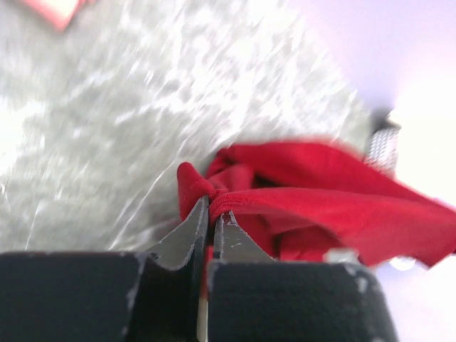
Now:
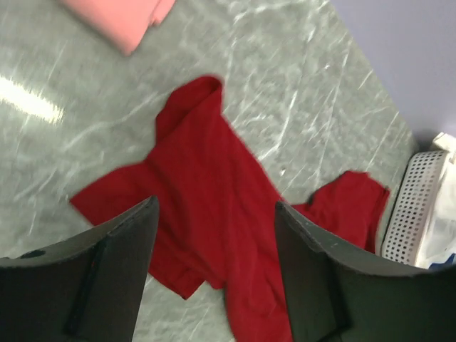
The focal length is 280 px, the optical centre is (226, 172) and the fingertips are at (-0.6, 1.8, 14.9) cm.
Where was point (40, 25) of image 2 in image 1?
out of view
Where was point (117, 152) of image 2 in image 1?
[60, 135]
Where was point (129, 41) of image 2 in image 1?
[60, 15]
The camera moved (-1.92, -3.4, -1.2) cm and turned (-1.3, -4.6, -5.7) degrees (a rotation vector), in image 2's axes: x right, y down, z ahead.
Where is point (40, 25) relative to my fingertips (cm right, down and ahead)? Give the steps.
In image 1: out of view, so can't triangulate
Depth: about 23.5 cm
Right of the camera: about -15.9 cm
Down from the camera: about -12.6 cm
From the fingertips = (right, down, depth) - fingertips = (-15.9, -12.6, 23.5) - (-0.6, 1.8, 14.9) = (-15.3, -14.4, 8.6) cm
Between the fingers? no
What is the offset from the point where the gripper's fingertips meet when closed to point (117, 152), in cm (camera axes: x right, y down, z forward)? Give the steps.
In image 1: (60, 135)
Lens distortion: small
With the camera's turn undone = (60, 135) rotated by (1.3, 4.6, 5.7) degrees = (93, 116)
Parallax in y = 116 - 152 = -36 px
Pixels from centre = 116 - 172 = -56 px
Depth = (focal length * move down - pixels from centre * move ahead) / parallax = (280 * (-3.4) - (-56) * (-1.2)) / (-36) = (-952 - 67.2) / (-36) = -1019.2 / (-36) = 28.3 cm
Right of the camera: about -11.2 cm
Down from the camera: about -2.1 cm
From the fingertips = (right, down, depth) - fingertips = (-11.2, -2.1, 28.3) - (-0.6, 1.8, 14.9) = (-10.6, -3.9, 13.4) cm
Between the fingers? no
